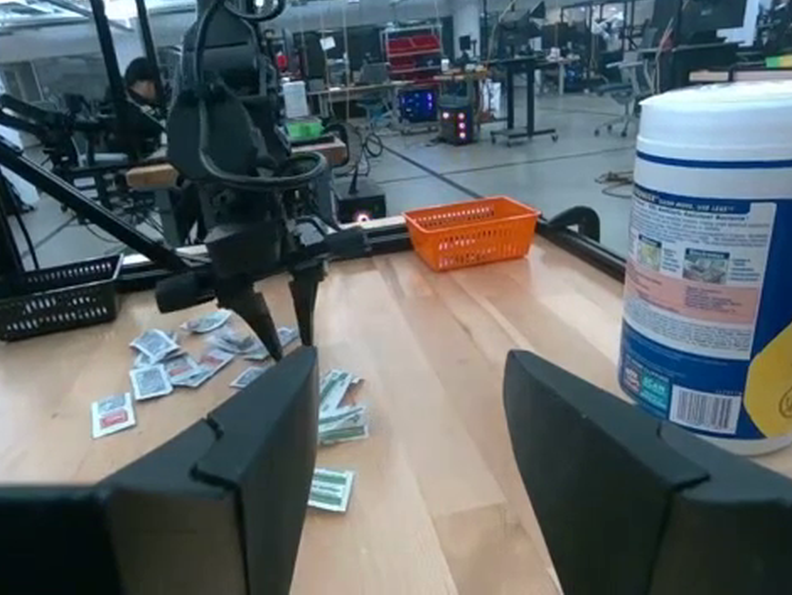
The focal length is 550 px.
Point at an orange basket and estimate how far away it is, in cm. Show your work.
Location: (469, 233)
Edge pixels: (414, 243), (535, 223)
Size in the image = √((535 - 414)² + (243 - 223)²) = 123 px
Actual size ≈ 15.4 cm
Depth = focal length · actual size / size in the image = 550 · 15.4 / 123 = 68.9 cm
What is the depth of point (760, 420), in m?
0.33
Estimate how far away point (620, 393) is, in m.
0.41
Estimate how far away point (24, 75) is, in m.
4.41
